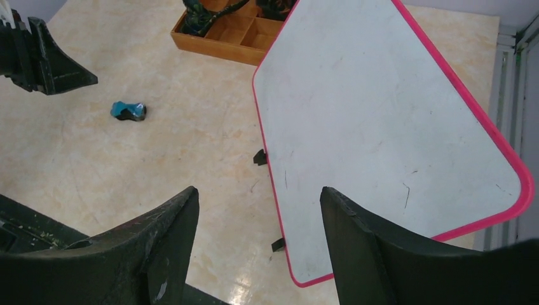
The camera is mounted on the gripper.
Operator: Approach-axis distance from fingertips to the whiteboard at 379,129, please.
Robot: roughly 12 cm
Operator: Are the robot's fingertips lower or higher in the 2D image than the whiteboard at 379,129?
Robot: lower
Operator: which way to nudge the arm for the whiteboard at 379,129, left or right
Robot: right
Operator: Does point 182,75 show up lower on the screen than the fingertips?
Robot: no
